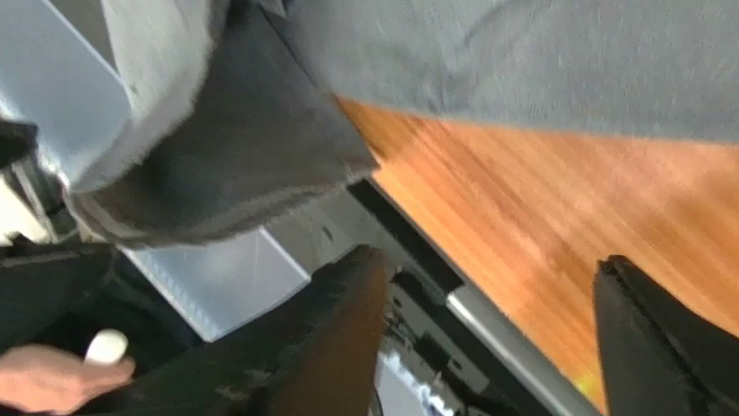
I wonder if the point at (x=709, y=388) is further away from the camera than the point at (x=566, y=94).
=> No.
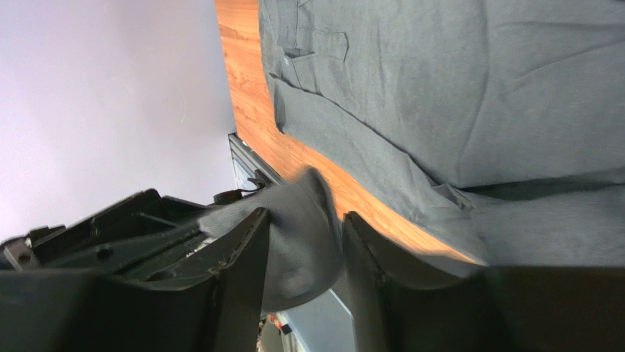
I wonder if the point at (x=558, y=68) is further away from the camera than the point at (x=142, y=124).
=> No.
